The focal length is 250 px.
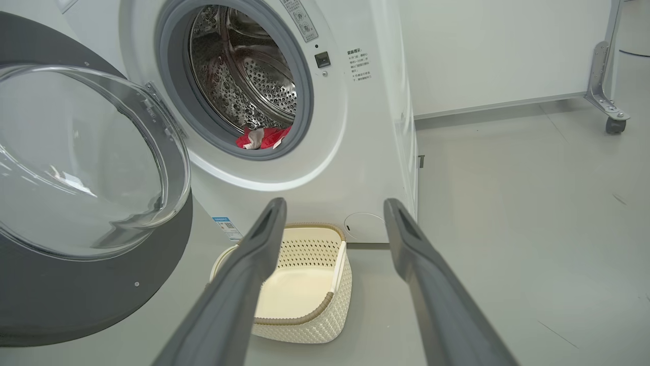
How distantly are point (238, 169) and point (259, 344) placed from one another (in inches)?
16.26

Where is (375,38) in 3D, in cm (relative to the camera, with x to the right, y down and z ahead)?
(7.3, -23.4, 35.7)

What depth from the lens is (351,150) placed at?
18.99 inches

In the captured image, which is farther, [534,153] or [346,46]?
[534,153]

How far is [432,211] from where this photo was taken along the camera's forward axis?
0.711 m

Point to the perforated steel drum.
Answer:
[254,82]

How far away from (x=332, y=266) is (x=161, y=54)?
0.593 meters

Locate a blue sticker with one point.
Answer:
[226, 226]

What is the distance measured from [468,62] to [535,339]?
32.43 inches

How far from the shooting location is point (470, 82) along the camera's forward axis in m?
0.859

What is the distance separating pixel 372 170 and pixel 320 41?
0.242 m

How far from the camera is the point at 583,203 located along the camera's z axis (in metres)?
0.572

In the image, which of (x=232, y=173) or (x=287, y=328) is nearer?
(x=287, y=328)

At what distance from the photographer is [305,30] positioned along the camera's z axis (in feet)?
1.284

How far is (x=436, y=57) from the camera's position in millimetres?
836

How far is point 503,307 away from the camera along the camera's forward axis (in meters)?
0.461

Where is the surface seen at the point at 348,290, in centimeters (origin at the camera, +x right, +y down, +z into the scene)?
(5.0, 18.7, 52.1)

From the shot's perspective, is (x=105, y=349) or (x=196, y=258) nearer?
(x=105, y=349)

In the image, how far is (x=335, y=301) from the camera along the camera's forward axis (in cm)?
45.2
